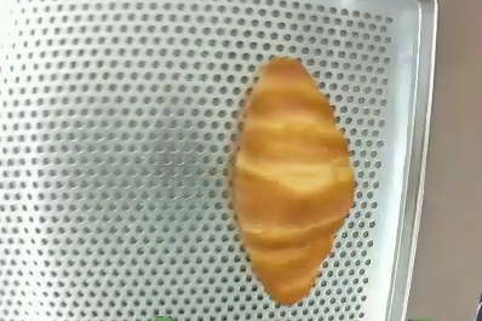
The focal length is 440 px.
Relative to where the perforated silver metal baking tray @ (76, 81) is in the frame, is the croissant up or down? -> Down.
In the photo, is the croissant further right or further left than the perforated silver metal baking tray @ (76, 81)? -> Right.
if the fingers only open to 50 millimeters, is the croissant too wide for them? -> Yes.
